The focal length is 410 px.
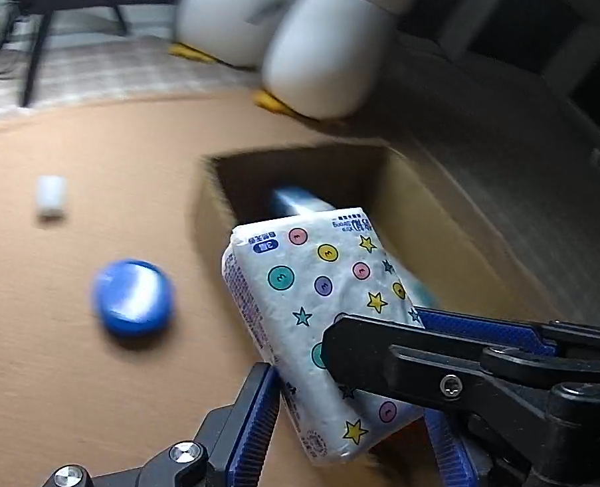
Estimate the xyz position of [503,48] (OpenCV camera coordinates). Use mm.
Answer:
(580, -591, 1004)

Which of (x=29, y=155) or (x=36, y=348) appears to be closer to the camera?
(x=36, y=348)

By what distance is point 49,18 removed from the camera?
295 mm

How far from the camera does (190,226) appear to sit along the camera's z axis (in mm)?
294

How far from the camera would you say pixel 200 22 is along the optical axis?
0.420 metres

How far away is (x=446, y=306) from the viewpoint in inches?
12.33

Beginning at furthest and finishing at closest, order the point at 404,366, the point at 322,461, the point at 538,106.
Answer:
the point at 538,106 → the point at 322,461 → the point at 404,366

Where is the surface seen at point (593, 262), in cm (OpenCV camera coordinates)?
(45.1, 2.4, 51.3)

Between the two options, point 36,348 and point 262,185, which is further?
point 262,185

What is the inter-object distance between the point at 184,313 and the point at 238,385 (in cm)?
5.7

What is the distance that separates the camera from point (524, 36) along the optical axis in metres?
0.990

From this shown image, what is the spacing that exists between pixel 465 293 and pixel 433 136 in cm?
31.0

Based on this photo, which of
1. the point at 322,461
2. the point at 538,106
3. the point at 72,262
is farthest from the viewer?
the point at 538,106

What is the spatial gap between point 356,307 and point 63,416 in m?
0.179

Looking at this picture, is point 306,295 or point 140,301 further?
point 140,301

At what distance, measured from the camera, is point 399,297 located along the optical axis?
0.127m

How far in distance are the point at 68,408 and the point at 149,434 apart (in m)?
0.049

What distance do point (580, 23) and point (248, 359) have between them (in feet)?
5.143

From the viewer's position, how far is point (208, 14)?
41.1 cm

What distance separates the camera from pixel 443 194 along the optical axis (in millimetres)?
443

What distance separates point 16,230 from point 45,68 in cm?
23.8

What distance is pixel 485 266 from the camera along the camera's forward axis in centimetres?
28.5

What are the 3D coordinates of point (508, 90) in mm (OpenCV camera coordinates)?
(536, -414, 924)
